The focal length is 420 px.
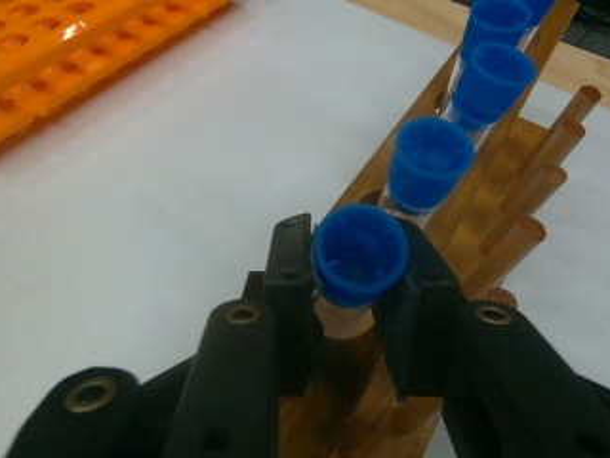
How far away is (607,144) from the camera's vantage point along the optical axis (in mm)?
264

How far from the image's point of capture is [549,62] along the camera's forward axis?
34.3 centimetres

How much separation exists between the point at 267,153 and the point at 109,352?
0.452 ft

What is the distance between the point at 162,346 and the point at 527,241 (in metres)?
0.155

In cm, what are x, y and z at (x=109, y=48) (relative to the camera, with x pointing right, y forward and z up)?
(-12.8, 26.8, 11.8)

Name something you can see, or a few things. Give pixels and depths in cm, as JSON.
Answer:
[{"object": "wooden rack", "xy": [481, 229], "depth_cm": 20.8}]

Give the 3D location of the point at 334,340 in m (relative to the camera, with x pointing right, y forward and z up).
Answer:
(0.007, 0.098, -0.026)

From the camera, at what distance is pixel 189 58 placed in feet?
0.984

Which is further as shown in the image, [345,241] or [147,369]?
[147,369]

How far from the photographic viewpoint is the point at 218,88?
11.13 inches

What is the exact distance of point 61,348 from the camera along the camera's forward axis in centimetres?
18.4

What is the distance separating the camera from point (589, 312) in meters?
0.201

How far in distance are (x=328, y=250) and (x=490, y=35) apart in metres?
0.078

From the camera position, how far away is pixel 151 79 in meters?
0.287

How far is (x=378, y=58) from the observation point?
30.6 centimetres

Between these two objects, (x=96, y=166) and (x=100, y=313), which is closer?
(x=100, y=313)

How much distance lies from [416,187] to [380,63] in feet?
0.833

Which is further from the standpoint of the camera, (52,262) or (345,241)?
(52,262)
